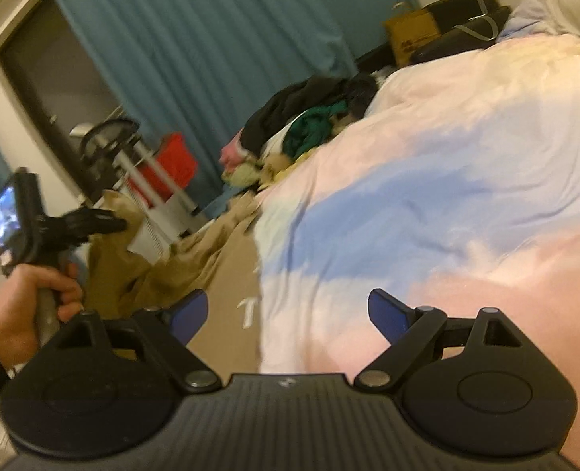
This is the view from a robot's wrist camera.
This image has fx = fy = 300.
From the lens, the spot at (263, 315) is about 306 millimetres away.
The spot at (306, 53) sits 1304 millimetres from the camera.
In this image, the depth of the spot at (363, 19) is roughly 1267 millimetres.
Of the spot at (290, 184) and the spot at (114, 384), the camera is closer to the spot at (114, 384).
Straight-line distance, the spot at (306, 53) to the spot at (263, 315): 1427 millimetres.
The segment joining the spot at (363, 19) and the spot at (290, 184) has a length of 1406 millimetres.
